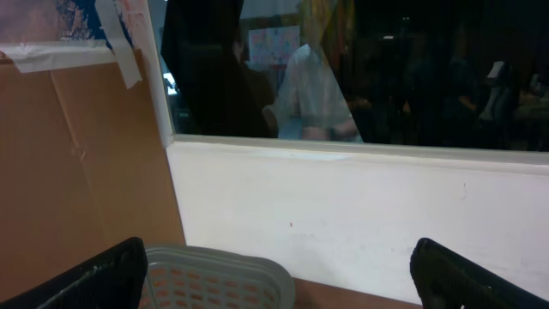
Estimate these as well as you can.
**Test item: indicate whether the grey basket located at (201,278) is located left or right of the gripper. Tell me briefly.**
Should be left.

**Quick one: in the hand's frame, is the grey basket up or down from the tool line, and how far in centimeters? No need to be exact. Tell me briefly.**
Offset is 31 centimetres down.

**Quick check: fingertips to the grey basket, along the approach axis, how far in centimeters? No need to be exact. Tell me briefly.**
25 centimetres in the pointing direction.

